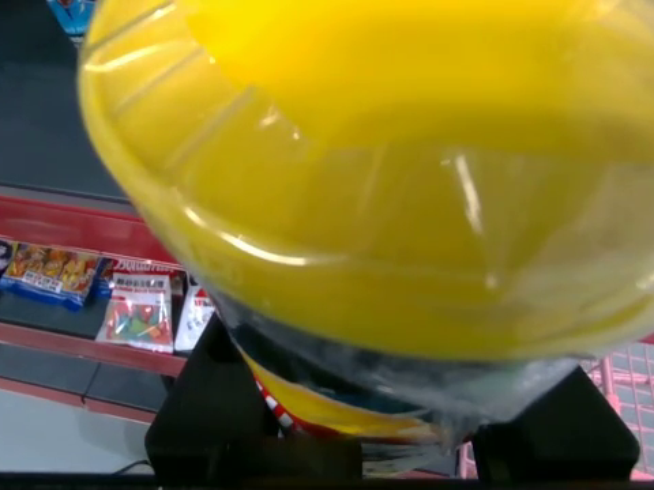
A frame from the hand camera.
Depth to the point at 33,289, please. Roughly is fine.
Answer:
75 centimetres
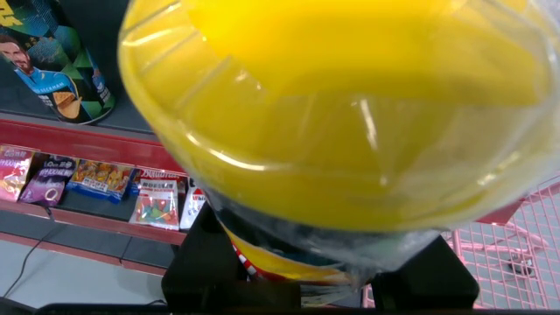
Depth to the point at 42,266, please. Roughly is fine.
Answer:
114 centimetres
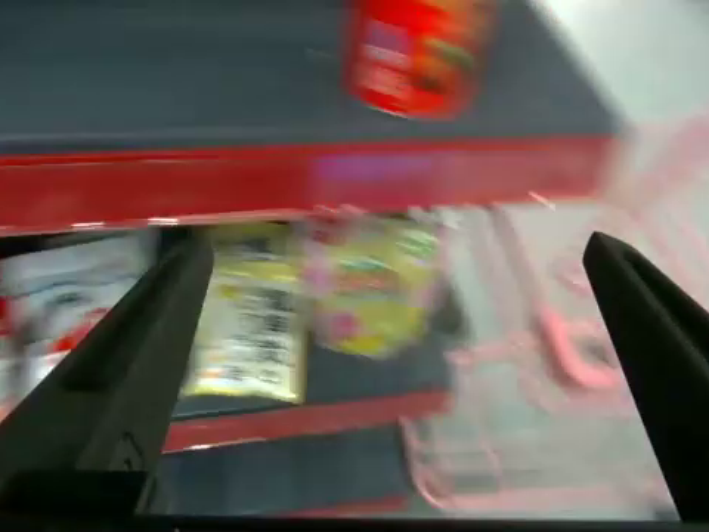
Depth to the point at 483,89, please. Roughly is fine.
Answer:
31 centimetres
